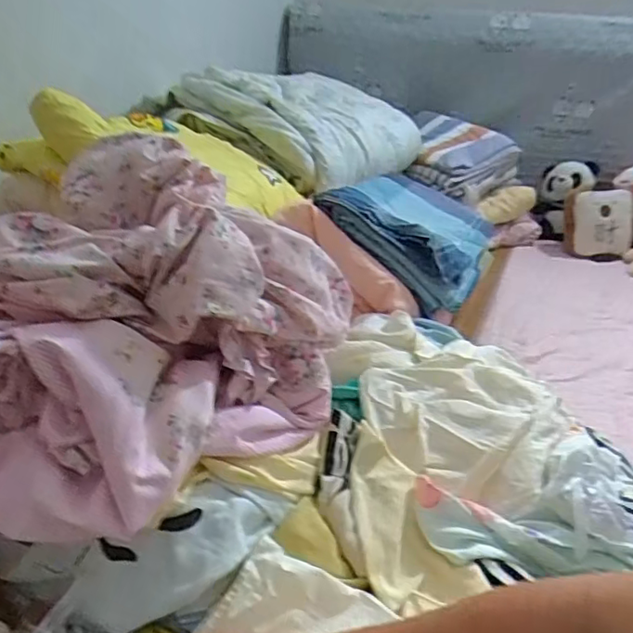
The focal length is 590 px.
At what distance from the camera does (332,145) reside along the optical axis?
1199mm

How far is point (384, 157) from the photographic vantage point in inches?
52.38

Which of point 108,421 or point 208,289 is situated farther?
point 208,289

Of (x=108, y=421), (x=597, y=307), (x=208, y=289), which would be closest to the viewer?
(x=108, y=421)

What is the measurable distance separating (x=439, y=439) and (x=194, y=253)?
13.67 inches

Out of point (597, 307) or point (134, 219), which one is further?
point (597, 307)

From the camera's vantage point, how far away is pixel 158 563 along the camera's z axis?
50.1 cm

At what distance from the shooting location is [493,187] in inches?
61.50

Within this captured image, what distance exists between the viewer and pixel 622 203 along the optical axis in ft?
5.118

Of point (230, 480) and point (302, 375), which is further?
point (302, 375)

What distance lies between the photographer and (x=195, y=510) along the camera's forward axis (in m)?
0.516

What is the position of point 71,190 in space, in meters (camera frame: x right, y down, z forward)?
(-0.253, -0.130, 0.609)

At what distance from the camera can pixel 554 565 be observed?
553mm

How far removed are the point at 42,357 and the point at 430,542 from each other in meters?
0.396

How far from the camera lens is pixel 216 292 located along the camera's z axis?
517 mm

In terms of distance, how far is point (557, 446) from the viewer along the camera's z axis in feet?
2.126

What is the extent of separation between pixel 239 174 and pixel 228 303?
523mm

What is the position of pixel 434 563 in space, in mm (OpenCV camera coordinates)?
(113, 236, 561)

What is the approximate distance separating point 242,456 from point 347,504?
0.131 m

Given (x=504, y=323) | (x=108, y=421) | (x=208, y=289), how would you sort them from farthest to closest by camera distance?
(x=504, y=323), (x=208, y=289), (x=108, y=421)

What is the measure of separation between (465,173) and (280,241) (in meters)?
1.040

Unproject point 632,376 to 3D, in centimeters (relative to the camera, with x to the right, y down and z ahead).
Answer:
(56.0, 10.6, 104.1)

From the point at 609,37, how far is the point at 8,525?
1.891m
